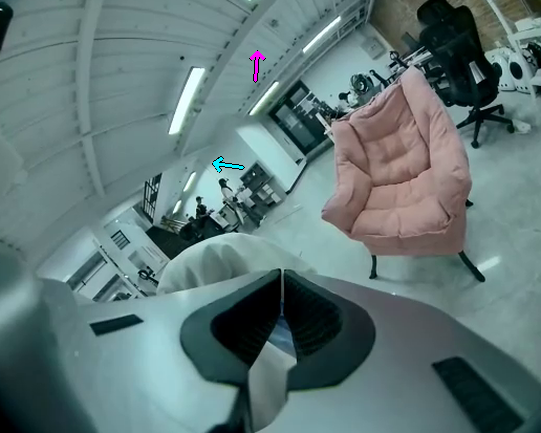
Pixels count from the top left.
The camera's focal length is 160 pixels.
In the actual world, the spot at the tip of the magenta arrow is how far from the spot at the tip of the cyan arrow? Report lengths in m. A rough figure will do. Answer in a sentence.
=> Measured point to point, the spot at the tip of the magenta arrow and the spot at the tip of the cyan arrow are 3.4 m apart.
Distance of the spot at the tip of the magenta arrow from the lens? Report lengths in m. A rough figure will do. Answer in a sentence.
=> The scene depth at the spot at the tip of the magenta arrow is 2.2 m.
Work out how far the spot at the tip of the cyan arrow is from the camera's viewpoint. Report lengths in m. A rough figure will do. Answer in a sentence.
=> From where the picture was taken, the spot at the tip of the cyan arrow is about 4.8 m away.
